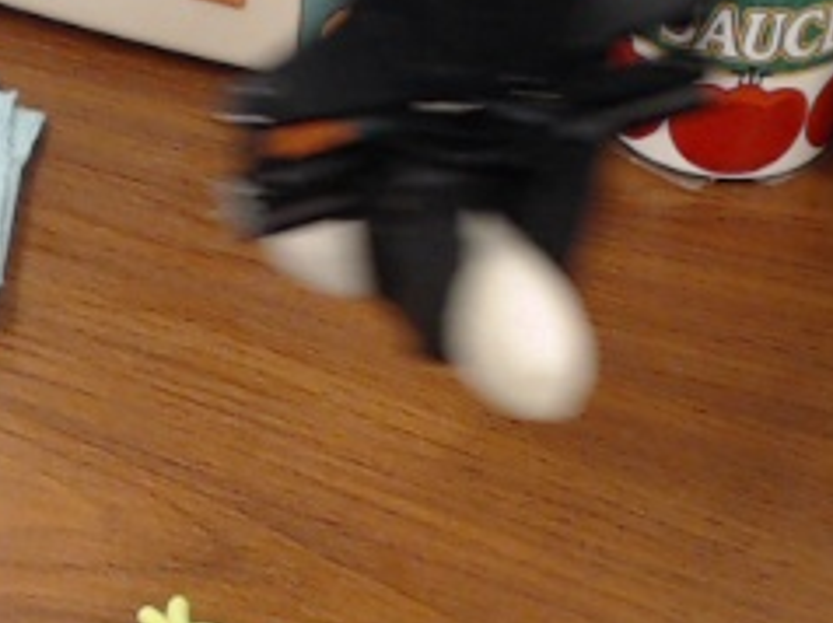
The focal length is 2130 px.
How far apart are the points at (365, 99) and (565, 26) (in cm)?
3.9
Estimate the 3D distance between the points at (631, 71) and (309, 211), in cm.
7.1
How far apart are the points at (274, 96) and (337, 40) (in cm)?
2.1
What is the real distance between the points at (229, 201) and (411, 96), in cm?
3.9
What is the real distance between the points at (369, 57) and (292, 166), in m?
0.024
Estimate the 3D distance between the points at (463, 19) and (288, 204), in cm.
4.6
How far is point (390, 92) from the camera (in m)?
0.376
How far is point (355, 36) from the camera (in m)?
0.389
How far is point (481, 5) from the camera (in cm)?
36.9
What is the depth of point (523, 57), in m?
0.381
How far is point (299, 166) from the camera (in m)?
0.392
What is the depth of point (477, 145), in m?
0.400
